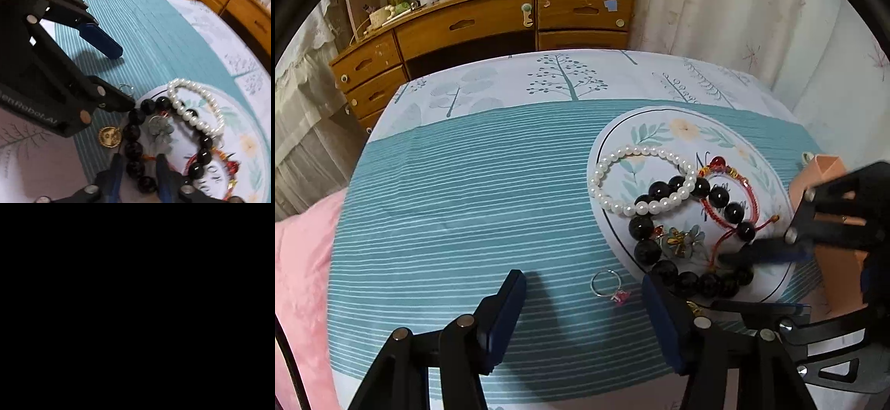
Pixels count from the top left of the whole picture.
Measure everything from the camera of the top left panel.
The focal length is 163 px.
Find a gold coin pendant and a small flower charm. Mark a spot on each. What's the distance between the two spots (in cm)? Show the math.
Gold coin pendant: at (109, 136), depth ≈ 13.7 cm
Small flower charm: at (161, 128), depth ≈ 14.7 cm
Offset across the image ≈ 4.5 cm
Depth offset = 14.7 - 13.7 = 1.0 cm
Distance = sqrt(offset across the image^2 + depth offset^2) = sqrt(4.5^2 + 1.0^2) = 4.6 cm
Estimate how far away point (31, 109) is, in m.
0.061
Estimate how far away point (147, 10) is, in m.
0.248
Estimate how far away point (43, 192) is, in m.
0.105
